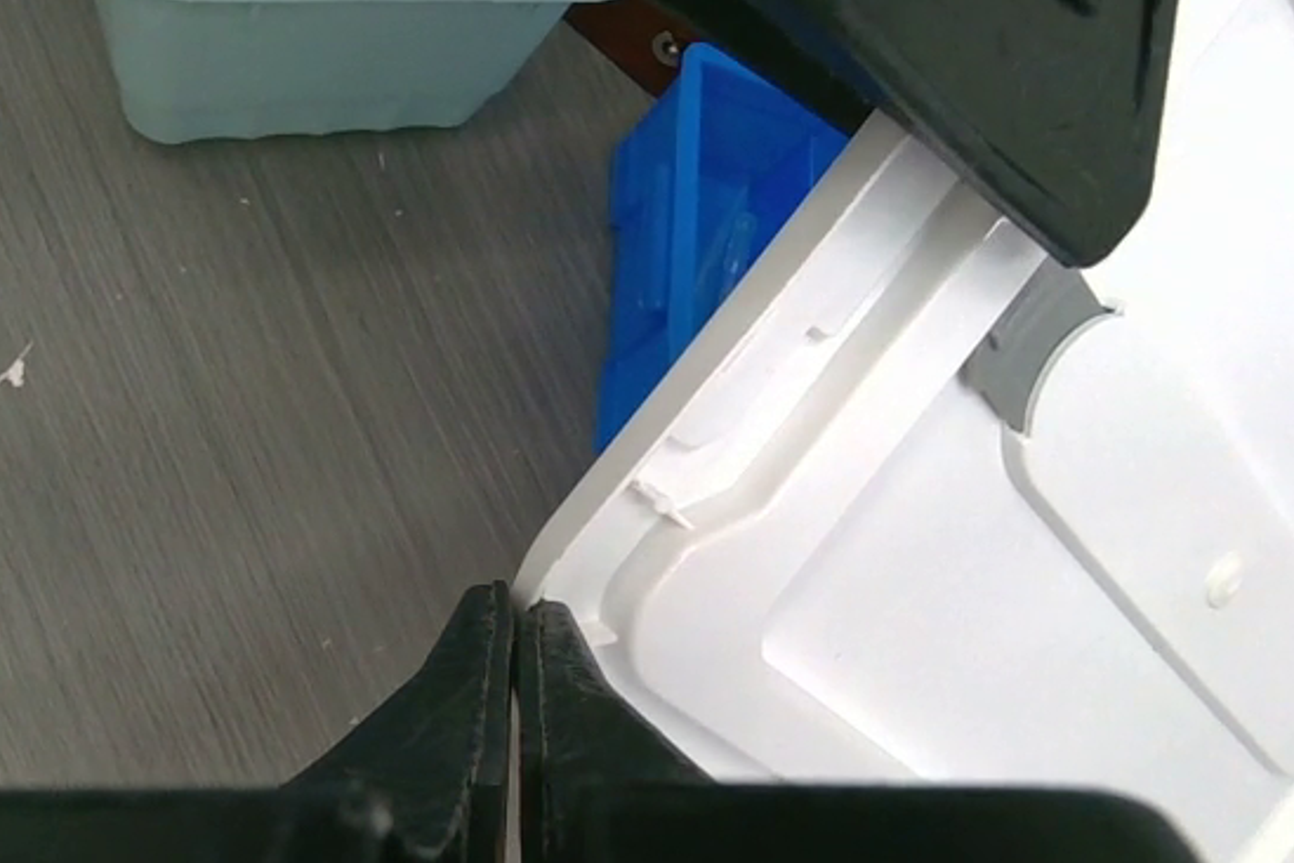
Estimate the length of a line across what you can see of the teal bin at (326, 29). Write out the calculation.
Physical span ≈ 17.4 cm
Edges: (104, 36), (543, 36)
Span in the image = 543 − 104 = 439 px
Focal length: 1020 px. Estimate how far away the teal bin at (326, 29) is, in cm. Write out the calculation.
Distance from the camera = focal length × physical span ÷ span in the image = 1020 × 17.4 ÷ 439 = 40.4 cm
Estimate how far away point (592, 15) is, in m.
0.55
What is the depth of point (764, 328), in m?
0.15
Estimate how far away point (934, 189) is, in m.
0.15
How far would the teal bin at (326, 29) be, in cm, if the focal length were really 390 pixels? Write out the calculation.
Distance from the camera = focal length × physical span ÷ span in the image = 390 × 17.4 ÷ 439 = 15.5 cm
